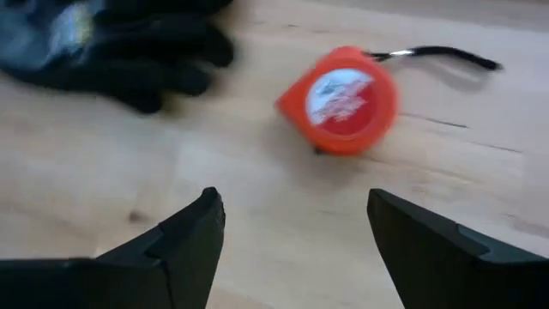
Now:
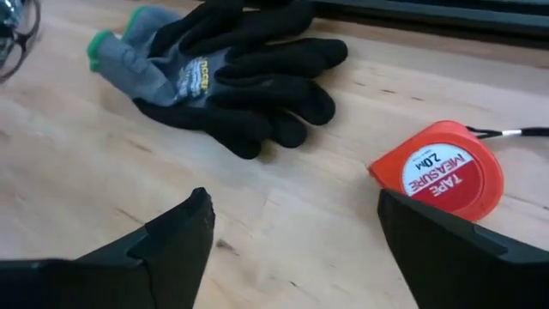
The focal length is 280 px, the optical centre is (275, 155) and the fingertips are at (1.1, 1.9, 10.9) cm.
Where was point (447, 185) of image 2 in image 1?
[347, 110]
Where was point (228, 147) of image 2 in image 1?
[124, 101]
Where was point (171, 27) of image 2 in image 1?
out of view
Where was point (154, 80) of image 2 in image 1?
[16, 36]
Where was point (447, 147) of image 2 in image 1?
[345, 72]
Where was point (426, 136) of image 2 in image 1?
[325, 63]
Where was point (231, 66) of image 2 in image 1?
[110, 10]
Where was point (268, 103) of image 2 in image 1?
[162, 47]
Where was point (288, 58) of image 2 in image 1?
out of view
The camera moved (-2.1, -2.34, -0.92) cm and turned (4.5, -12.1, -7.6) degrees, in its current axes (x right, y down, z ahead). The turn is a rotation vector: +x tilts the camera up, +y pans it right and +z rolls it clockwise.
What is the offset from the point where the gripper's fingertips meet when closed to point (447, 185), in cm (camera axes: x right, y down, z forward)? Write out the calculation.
Match in image 1: (347, 110)
Lens distortion: small
With the camera's turn undone = (347, 110) rotated by (-4.5, 12.1, 7.6) degrees = (418, 144)
Shift in y = 144 - 185 = -41 px
Pixels from centre = 144 - 155 = -11 px
Depth = (focal length · move down - pixels from centre · move ahead) / shift = (280 · (-2.34) - (-11) · (-0.92)) / (-41) = (-655.2 - 10.12) / (-41) = -665.32 / (-41) = 16.2 cm
Right of the camera ≈ 10.1 cm
Down from the camera ≈ 1.8 cm
From the fingertips = (right, down, depth) - fingertips = (10.1, 1.8, 16.2) - (1.1, 1.9, 10.9) = (9.0, -0.1, 5.3) cm
Is that point where the fingertips would close? no
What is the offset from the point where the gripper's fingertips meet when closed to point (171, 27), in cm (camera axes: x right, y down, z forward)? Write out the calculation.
Match in image 1: out of view, so can't triangulate
Depth by eye ≈ 25.6 cm
Right of the camera = (x - centre x) · depth / focal length = (171 - 275) · 25.6 / 280 = -9.5 cm
Down from the camera = (y - centre y) · depth / focal length = (27 - 155) · 25.6 / 280 = -11.7 cm
From the fingertips = (right, down, depth) - fingertips = (-9.5, -11.7, 25.6) - (1.1, 1.9, 10.9) = (-10.6, -13.6, 14.7) cm
Is that point where the fingertips would close? no
